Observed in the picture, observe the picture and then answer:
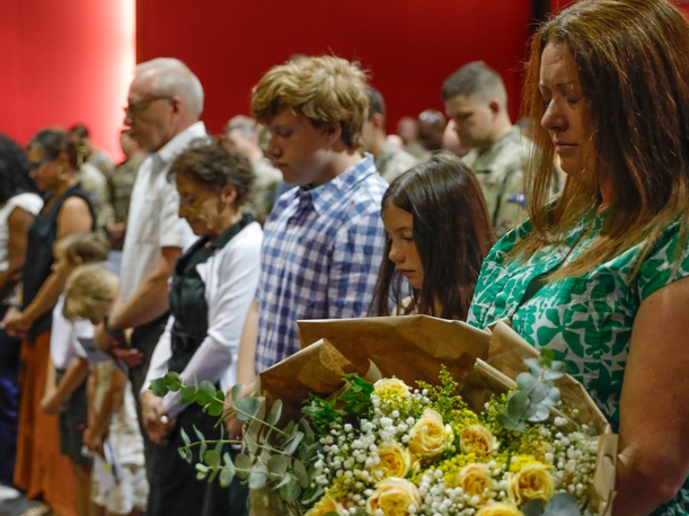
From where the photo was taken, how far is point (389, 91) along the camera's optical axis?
33.2 feet

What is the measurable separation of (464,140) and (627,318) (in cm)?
293

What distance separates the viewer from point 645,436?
3.63 feet

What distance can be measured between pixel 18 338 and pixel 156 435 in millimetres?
1982

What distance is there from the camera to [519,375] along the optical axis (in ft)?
3.31

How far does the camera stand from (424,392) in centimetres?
118

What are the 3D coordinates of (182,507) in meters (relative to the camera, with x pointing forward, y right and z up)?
(2.56, -0.41, -0.63)

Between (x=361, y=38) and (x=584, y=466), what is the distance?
8.91 m

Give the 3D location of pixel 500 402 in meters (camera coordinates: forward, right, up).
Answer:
(1.10, 0.17, -0.16)

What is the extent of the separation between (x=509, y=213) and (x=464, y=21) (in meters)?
7.21

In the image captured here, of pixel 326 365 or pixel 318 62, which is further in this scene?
pixel 318 62

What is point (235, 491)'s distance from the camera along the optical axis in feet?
8.29

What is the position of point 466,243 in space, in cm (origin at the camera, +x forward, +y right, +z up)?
(187, 22, 3)

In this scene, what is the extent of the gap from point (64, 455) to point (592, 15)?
3138 mm

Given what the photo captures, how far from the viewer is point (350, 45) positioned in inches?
377

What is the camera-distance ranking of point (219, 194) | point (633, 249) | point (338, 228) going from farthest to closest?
point (219, 194) > point (338, 228) > point (633, 249)

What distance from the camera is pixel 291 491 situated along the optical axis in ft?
3.62

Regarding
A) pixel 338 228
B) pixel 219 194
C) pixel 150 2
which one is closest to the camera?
pixel 338 228

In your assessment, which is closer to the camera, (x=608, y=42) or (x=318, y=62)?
(x=608, y=42)

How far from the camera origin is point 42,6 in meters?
8.67

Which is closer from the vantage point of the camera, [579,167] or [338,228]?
[579,167]

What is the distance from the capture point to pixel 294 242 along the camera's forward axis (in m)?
2.26

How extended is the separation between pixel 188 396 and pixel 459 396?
1.03ft
